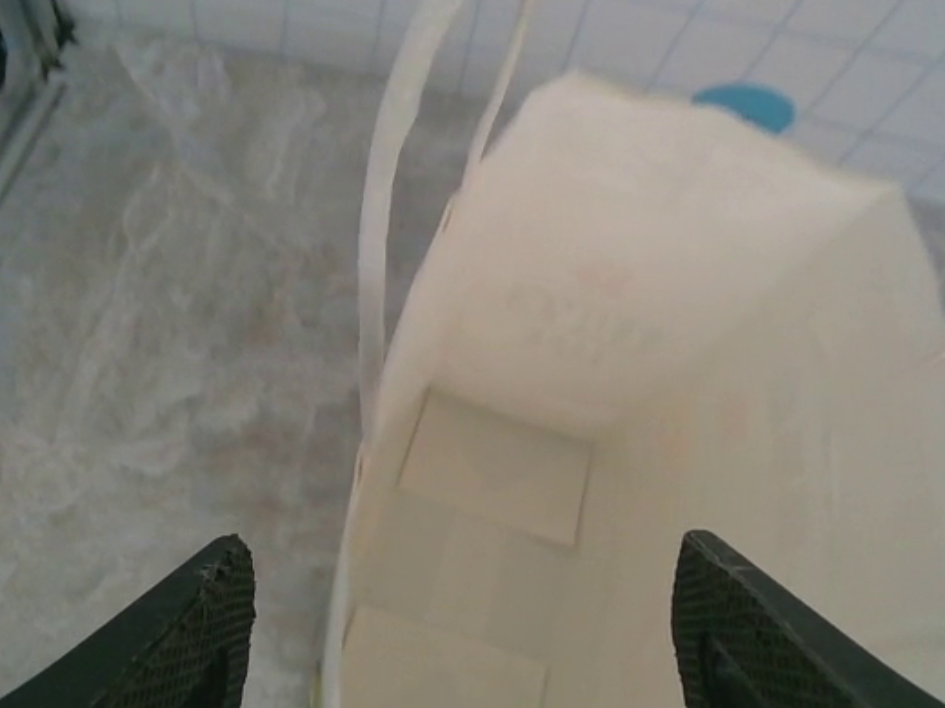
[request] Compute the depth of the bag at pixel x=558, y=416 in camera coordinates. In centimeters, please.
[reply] 43.7 cm.
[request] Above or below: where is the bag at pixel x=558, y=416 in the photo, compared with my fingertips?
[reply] Above.
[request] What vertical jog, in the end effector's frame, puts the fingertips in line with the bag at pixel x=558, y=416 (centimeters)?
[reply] Down 17.8 cm.
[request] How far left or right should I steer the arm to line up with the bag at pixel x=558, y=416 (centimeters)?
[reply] Right 6.2 cm.
